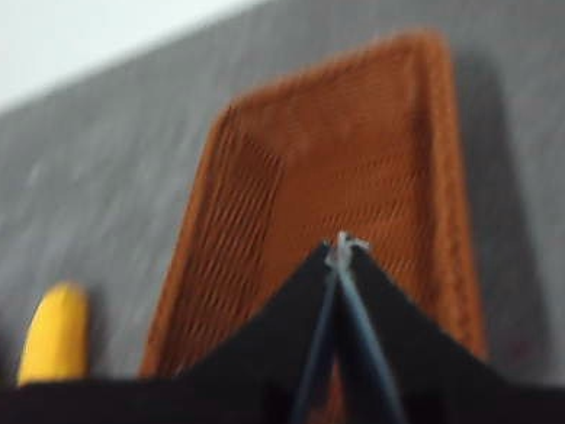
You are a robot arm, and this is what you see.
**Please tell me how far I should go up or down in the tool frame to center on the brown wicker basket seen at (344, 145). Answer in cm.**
11.7 cm down

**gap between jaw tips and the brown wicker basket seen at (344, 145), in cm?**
35.9 cm

